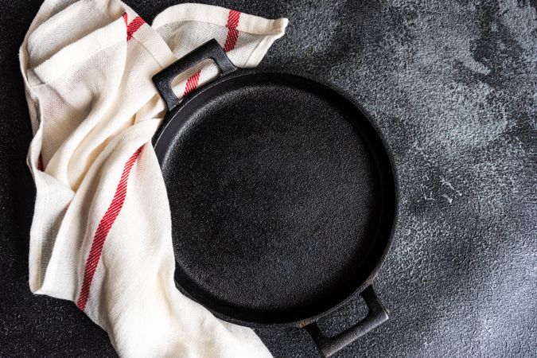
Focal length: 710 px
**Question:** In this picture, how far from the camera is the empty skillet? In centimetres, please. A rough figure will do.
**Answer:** 76cm

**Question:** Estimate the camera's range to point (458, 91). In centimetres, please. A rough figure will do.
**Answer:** 79cm

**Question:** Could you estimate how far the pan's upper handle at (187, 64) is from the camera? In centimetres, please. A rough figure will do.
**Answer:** 70cm

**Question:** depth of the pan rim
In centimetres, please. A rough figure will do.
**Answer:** 73cm

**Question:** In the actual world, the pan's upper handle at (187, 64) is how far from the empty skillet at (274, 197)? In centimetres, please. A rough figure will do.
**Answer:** 17cm

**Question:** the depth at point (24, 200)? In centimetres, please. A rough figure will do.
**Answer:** 76cm

